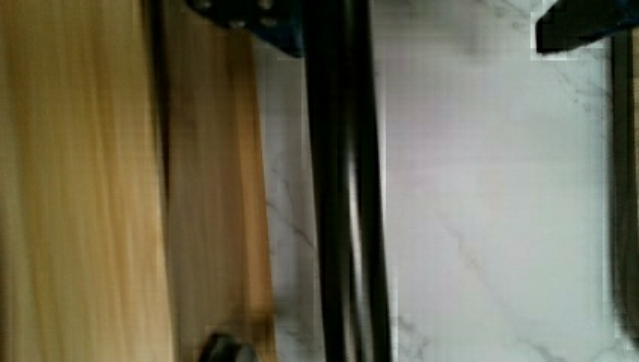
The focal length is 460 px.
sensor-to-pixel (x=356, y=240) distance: 5 inches
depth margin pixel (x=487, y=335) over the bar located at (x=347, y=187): 4 inches
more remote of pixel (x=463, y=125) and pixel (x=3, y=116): Pixel (x=463, y=125)
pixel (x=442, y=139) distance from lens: 9 inches
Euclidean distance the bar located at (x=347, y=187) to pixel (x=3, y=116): 3 inches
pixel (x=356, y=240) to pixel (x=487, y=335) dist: 5 inches
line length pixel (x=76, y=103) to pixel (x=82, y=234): 1 inch
